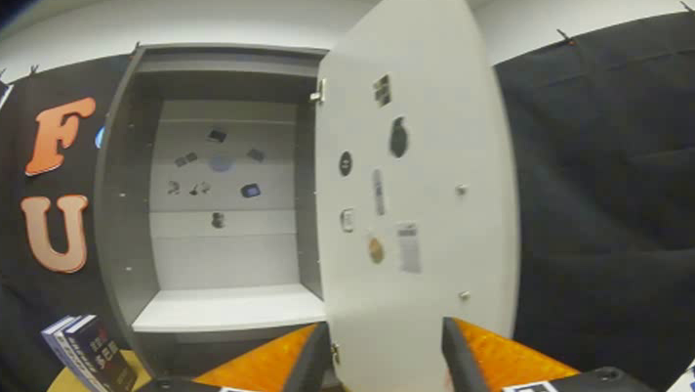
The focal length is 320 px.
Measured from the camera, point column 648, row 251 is 648 mm away.
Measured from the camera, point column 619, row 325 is 682 mm away.
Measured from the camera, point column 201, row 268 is 719 mm away.
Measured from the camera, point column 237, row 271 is 752 mm away.
